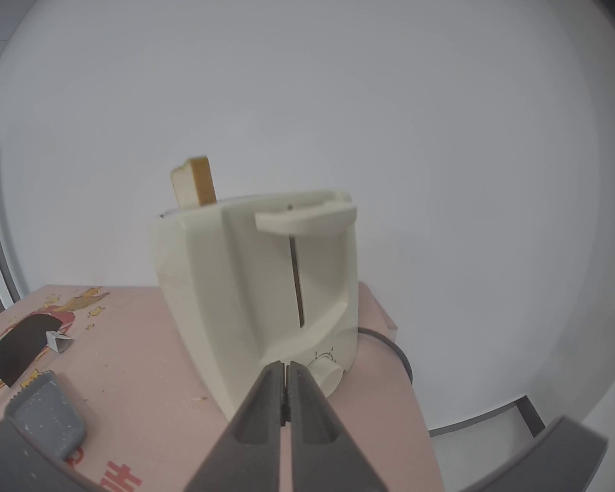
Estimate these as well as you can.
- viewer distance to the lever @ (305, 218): 8 centimeters.
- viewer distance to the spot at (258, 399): 6 centimeters.
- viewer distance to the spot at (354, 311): 15 centimeters.
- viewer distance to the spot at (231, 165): 29 centimeters.
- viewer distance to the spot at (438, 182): 29 centimeters.
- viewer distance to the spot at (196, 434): 10 centimeters.
